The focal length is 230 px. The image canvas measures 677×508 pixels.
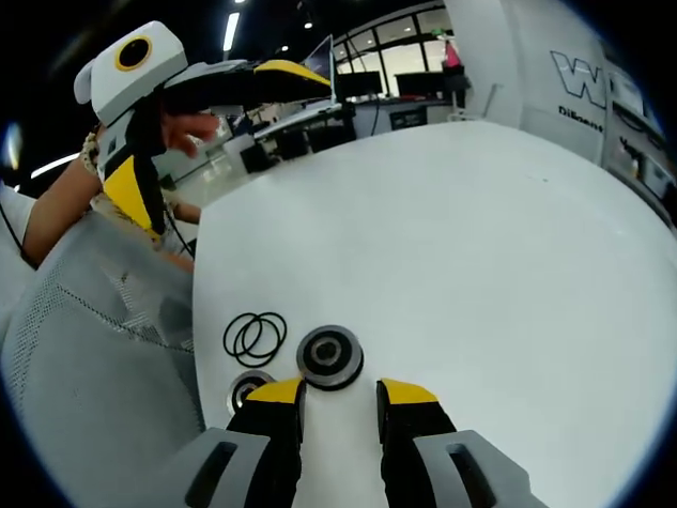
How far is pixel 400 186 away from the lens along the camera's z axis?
1.046 feet

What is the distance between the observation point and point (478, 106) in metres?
1.434

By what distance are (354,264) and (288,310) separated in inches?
2.95

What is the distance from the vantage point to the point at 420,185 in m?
0.313

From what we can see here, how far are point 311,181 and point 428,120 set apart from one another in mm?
1978

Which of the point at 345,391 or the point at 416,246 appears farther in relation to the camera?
the point at 416,246

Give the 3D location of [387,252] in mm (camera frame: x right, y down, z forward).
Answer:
(48, -1, 217)

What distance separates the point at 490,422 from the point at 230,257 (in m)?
0.317

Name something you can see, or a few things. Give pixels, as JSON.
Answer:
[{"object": "rings", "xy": [254, 337]}]

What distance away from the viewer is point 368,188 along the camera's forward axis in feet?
1.092

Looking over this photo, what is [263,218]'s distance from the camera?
0.333 metres

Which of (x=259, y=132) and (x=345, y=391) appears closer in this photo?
(x=345, y=391)

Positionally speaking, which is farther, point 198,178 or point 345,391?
point 198,178

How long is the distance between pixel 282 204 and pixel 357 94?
7.953ft

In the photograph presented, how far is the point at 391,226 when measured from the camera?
0.813ft

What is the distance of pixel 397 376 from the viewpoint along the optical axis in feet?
0.415

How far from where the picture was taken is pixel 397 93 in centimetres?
255.6

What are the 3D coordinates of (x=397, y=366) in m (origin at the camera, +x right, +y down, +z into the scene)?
(0.039, 0.073, 0.132)
